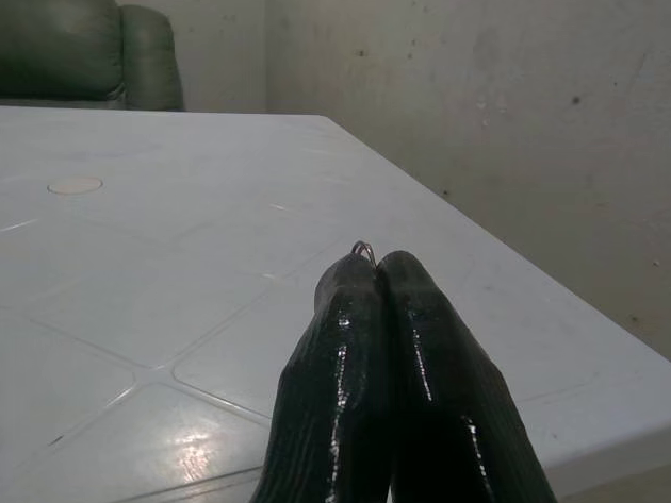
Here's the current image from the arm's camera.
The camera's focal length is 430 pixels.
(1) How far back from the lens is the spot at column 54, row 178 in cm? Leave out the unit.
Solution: 46.1
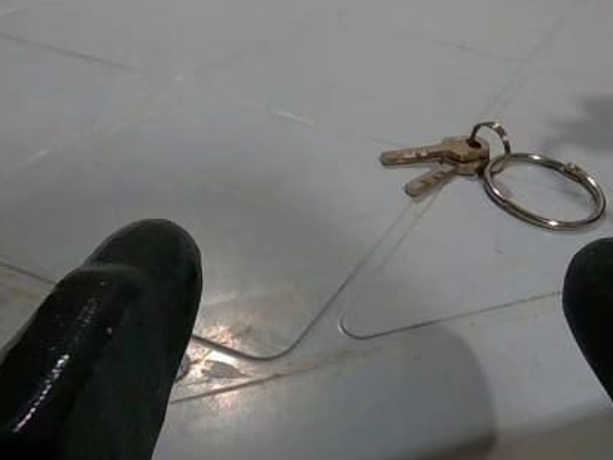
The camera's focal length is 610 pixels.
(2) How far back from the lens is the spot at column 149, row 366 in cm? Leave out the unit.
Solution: 8.1
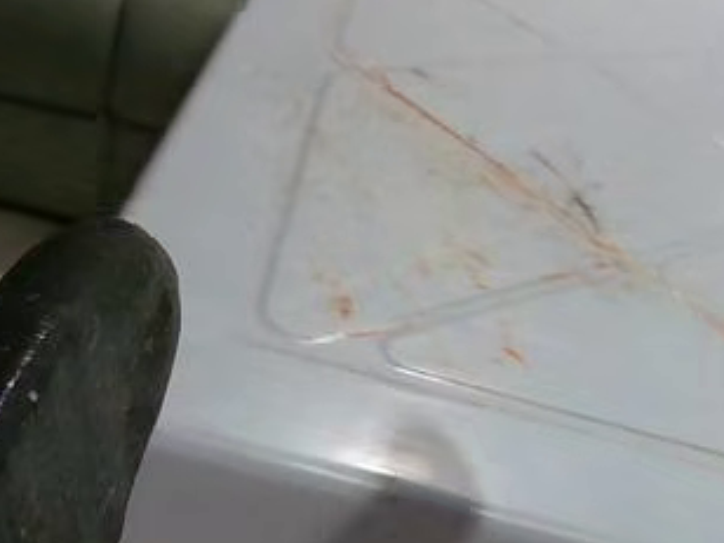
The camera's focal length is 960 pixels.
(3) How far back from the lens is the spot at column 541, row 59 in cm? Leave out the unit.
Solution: 38.2
